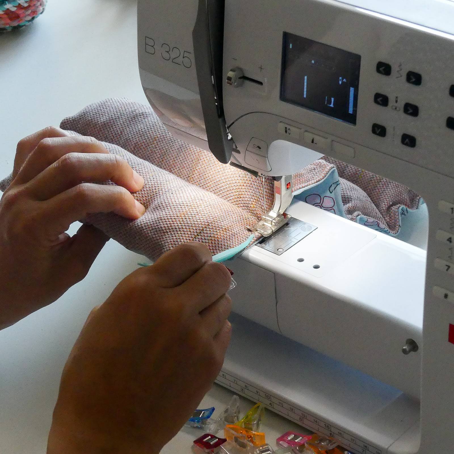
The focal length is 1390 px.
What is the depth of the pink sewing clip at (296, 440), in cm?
102.3
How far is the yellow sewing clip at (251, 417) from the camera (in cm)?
103.6
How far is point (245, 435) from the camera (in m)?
1.015
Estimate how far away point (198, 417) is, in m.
1.028
